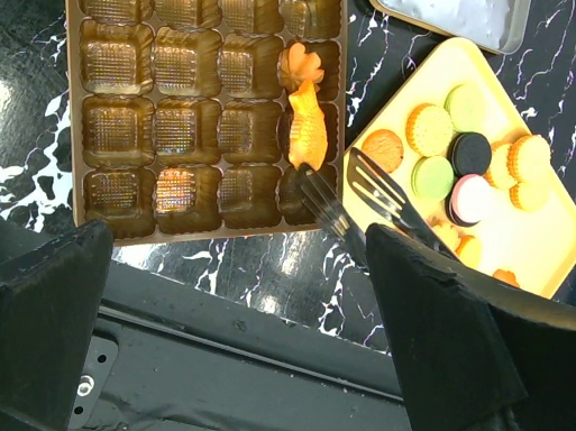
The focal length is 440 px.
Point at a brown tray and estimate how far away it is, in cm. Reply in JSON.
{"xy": [128, 67], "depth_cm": 29.6}
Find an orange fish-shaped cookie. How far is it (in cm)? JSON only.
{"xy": [308, 122], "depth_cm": 29.4}
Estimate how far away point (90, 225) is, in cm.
13.6
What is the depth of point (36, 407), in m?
0.095
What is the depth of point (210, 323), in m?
0.370
